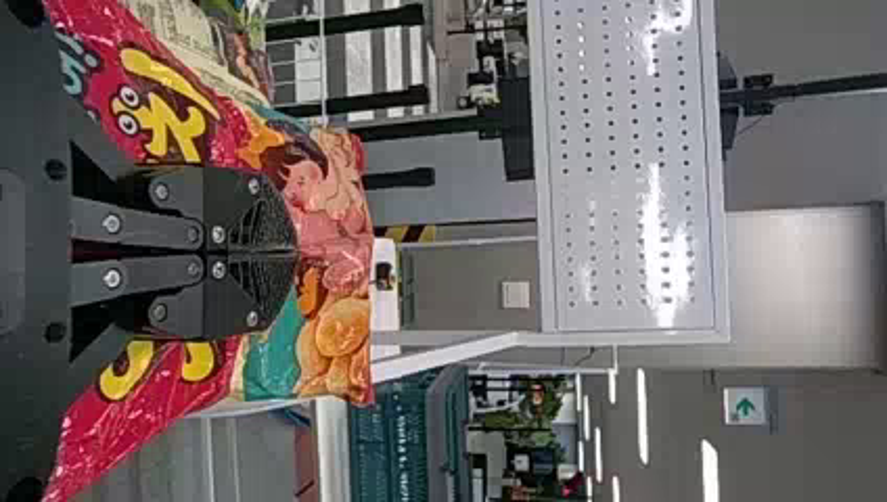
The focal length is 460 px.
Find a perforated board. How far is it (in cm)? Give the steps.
Location: (632, 116)
Opposite edges: (537, 174), (723, 165)
Apparent span = sqrt((723 - 537)**2 + (174 - 165)**2) = 186 px
Physical span ~ 19.0 cm
Depth = focal length * physical span / apparent span = 460 * 19.0 / 186 = 47.0 cm
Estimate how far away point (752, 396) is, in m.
2.75
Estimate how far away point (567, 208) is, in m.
0.49
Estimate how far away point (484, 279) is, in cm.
217.8
